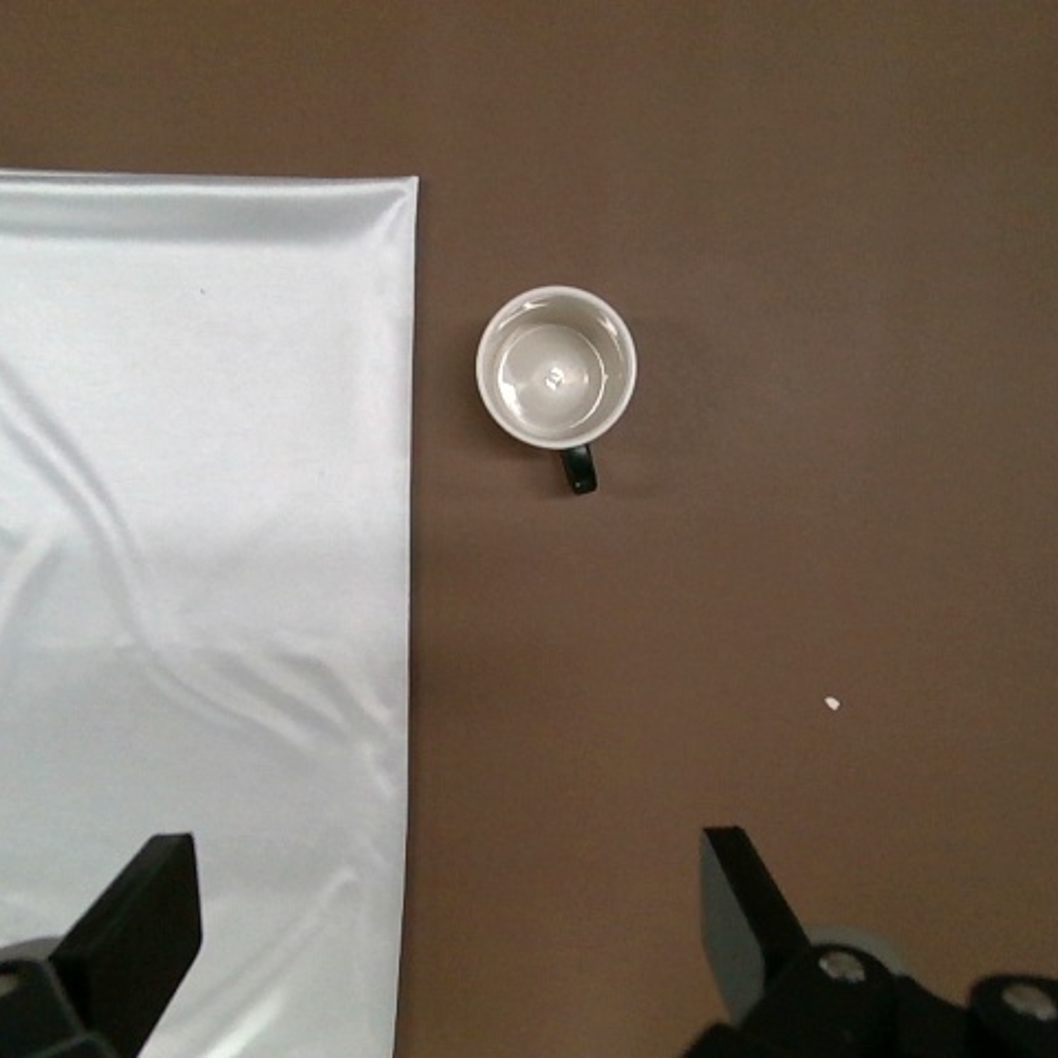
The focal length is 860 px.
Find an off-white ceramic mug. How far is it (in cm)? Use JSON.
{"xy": [554, 351], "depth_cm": 58.5}
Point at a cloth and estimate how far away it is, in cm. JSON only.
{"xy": [102, 406], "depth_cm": 60.1}
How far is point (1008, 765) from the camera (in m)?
0.605
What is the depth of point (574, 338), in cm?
58.5
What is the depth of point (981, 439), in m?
0.584
